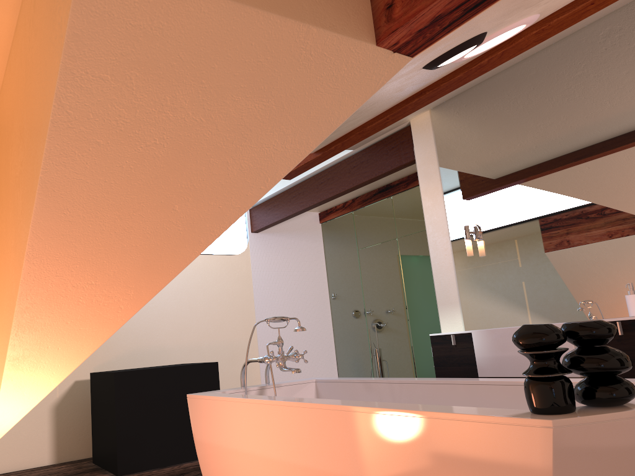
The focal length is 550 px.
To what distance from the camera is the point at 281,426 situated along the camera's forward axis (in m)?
2.10

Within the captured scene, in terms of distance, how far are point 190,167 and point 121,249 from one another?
0.34m

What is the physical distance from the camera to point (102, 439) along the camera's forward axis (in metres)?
4.53

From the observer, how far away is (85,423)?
201 inches

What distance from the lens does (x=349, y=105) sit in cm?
145

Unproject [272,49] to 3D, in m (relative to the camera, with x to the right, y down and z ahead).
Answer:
(-0.10, -0.48, 1.24)

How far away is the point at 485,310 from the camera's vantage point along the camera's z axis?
12.1 feet

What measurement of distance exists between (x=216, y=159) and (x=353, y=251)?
516cm

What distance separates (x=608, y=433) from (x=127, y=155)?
126cm

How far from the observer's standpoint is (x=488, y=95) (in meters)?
3.72

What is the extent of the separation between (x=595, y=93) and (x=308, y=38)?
97.8 inches

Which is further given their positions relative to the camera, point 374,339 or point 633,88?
point 374,339

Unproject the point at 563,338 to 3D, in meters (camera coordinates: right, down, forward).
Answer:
(0.57, 0.18, 1.26)

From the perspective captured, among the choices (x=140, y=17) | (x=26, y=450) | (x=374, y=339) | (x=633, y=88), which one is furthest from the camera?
(x=374, y=339)

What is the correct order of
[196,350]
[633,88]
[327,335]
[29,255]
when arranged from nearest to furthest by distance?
[29,255], [633,88], [196,350], [327,335]

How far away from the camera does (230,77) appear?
1259 millimetres

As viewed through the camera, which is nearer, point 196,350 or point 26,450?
point 26,450

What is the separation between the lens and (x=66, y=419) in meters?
5.02

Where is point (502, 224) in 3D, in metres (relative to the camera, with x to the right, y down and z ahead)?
(1.21, -0.23, 3.58)

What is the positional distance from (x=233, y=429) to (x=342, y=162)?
10.4ft

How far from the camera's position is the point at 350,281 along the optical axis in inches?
259

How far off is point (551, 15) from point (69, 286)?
2.08 m

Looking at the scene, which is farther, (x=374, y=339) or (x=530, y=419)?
(x=374, y=339)
